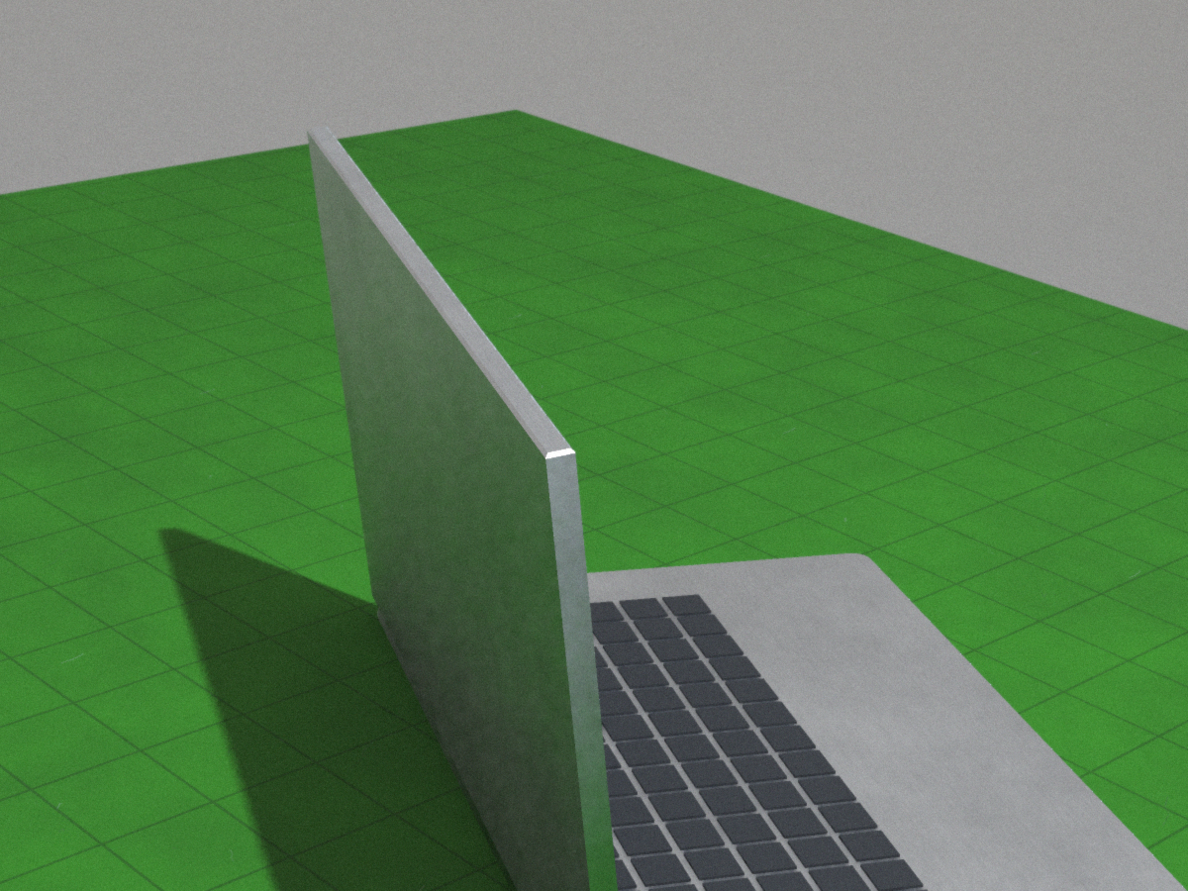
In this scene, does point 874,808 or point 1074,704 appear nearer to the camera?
point 874,808

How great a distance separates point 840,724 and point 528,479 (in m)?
0.30

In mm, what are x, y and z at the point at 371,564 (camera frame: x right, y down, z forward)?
(-91, 49, 956)

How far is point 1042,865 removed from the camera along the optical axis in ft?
2.63

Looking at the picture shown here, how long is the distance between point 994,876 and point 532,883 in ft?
0.54

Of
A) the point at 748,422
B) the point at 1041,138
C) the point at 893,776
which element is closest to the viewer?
the point at 893,776

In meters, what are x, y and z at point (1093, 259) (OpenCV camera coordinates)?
(0.790, -0.294, 3.709)

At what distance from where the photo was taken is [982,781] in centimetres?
85.4

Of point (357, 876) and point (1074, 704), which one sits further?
point (1074, 704)

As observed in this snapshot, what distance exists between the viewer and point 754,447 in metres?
1.17

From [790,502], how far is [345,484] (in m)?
0.21

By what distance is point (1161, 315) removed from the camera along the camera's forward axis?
3468 millimetres

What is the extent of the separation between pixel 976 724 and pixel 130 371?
1.722 ft

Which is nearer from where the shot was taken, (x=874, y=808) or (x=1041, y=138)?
(x=874, y=808)

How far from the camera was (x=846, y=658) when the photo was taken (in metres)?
0.94

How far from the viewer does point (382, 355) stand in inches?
32.39

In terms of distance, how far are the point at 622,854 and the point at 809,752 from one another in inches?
4.04

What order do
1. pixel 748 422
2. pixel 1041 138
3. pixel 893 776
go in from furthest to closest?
pixel 1041 138
pixel 748 422
pixel 893 776

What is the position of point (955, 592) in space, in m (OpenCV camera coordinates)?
(0.159, 0.065, 1.031)

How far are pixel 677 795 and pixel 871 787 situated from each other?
0.07 meters

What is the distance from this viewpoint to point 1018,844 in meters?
0.81

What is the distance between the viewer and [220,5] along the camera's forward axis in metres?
5.06

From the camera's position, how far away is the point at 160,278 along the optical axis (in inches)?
53.57
